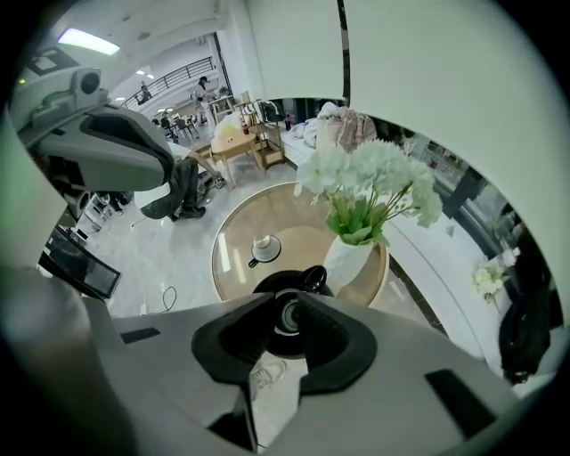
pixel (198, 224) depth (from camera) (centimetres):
121.6
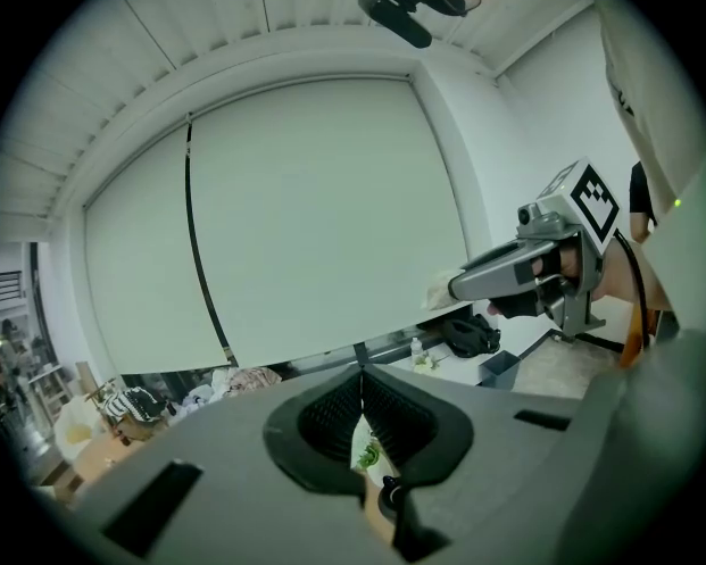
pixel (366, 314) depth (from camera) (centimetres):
104.6
